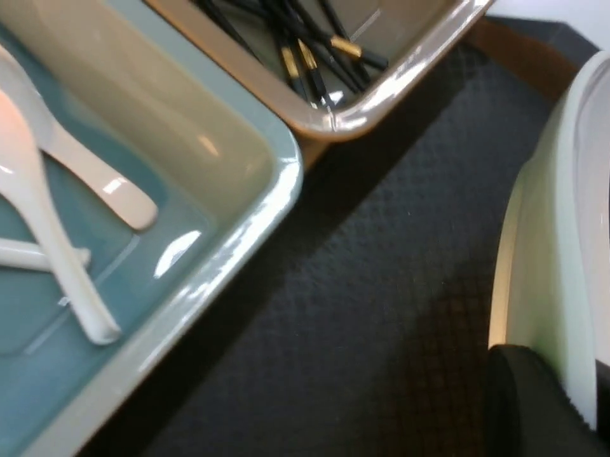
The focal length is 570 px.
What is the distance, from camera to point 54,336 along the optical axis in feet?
1.032

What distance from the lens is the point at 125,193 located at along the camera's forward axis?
337 millimetres

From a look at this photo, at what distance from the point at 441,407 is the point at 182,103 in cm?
21.6

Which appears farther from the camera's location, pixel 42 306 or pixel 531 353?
pixel 42 306

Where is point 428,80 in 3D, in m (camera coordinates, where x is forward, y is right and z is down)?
(0.381, 0.082, -0.098)

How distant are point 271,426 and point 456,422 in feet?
0.341

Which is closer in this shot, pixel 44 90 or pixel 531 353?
pixel 531 353

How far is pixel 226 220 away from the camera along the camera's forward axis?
13.10 inches

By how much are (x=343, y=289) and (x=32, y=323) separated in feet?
0.557

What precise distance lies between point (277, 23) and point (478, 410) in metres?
0.277

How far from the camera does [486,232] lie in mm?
355

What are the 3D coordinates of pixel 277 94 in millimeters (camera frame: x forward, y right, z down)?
(271, -13, -63)

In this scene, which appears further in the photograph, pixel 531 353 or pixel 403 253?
pixel 403 253

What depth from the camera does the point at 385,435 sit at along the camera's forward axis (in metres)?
0.313

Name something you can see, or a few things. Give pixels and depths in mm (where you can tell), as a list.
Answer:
- tray (238, 179): 303 mm
- plate (560, 254)

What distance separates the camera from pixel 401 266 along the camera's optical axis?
34.1 centimetres

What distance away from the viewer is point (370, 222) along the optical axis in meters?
0.347

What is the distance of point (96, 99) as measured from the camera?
0.347m
